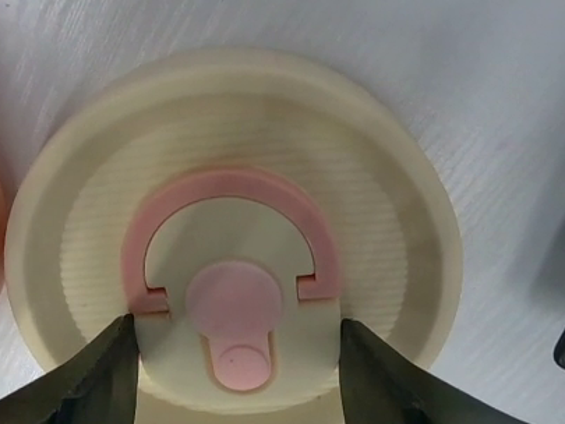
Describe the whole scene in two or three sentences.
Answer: A cream-coloured round dish or container sits on a shiny grey surface, seen from above. Over it is a rounded cream piece with a pink arch and a pink keyhole-like shape, held between two black gripper fingers. Parts of other objects show at the left and right edges.
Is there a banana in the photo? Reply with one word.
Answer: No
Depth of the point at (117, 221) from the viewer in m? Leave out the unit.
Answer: 0.134
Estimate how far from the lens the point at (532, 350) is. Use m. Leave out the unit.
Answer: 0.173
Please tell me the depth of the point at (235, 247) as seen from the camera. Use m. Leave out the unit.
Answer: 0.132
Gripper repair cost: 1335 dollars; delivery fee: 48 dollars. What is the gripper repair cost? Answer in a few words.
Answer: 1335 dollars
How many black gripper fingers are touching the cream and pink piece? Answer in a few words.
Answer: Two fingers
